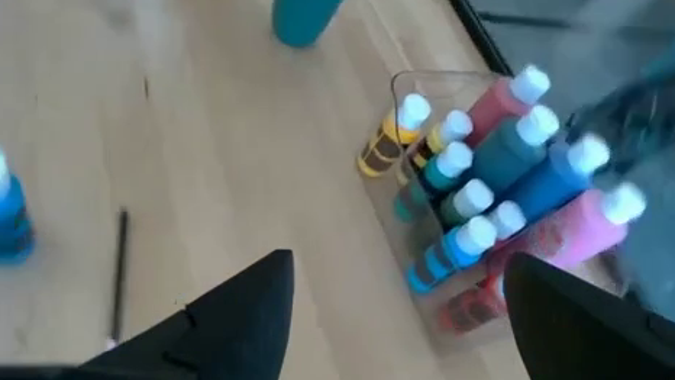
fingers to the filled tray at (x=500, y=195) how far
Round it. roughly 35 centimetres
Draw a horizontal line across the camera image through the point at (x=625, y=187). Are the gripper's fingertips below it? yes
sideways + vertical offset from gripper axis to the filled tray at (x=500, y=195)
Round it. 12 centimetres right; 10 centimetres down
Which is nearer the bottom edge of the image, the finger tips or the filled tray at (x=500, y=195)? the finger tips
